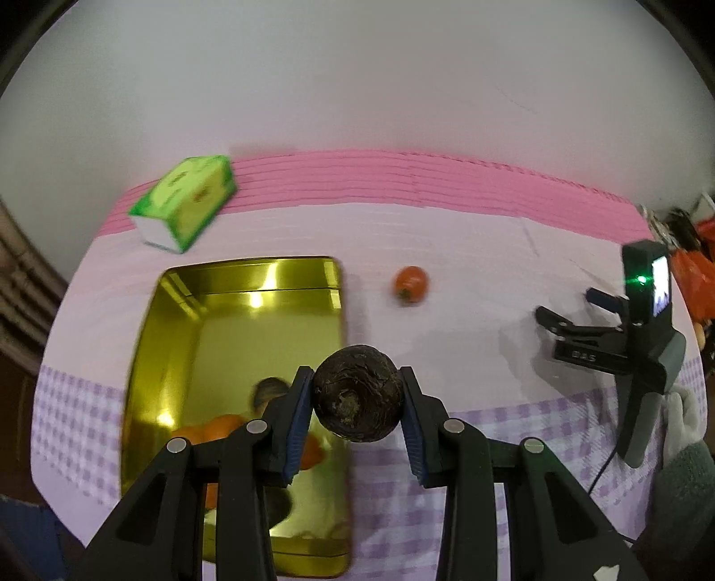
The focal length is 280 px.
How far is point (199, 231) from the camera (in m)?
0.303
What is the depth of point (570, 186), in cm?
38.7
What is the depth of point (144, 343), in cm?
18.2
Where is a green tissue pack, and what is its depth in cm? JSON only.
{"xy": [186, 201], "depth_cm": 26.4}
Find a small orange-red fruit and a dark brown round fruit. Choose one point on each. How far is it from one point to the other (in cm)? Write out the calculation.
Small orange-red fruit: at (411, 284), depth ≈ 23.6 cm
Dark brown round fruit: at (356, 393), depth ≈ 9.8 cm
Offset across the image ≈ 6.9 cm
Depth offset = 23.6 − 9.8 = 13.8 cm
Distance = √(offset across the image² + depth offset²) = √(6.9² + 13.8²) = 15.4 cm
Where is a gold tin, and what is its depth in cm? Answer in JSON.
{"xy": [147, 357], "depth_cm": 18.5}
